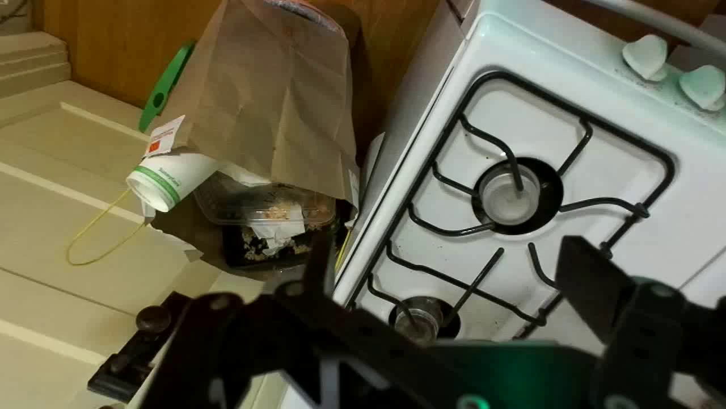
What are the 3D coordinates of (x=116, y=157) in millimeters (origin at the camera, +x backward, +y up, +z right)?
(-1215, 141, -729)

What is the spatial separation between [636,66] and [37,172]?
1.279 metres

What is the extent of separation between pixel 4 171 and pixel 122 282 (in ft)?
1.521

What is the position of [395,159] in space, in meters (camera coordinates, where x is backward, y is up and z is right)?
(-0.486, 0.054, 0.034)

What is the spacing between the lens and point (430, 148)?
43.7 centimetres

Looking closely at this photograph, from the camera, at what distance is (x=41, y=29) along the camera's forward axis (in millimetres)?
1397

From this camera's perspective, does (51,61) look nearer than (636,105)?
No

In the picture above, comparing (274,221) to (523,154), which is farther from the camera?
(274,221)

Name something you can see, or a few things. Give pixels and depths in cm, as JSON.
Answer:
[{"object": "paper bag", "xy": [272, 96], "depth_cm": 59.9}]

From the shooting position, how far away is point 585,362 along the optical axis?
90 millimetres

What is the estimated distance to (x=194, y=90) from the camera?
1.838ft

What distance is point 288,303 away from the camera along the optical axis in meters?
0.109

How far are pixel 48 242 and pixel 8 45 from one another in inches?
31.87

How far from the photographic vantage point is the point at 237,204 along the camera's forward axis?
2.409 ft

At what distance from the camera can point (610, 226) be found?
0.471m

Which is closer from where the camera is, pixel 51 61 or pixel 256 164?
pixel 256 164

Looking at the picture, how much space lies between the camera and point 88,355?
74.4cm

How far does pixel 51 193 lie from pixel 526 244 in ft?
3.610
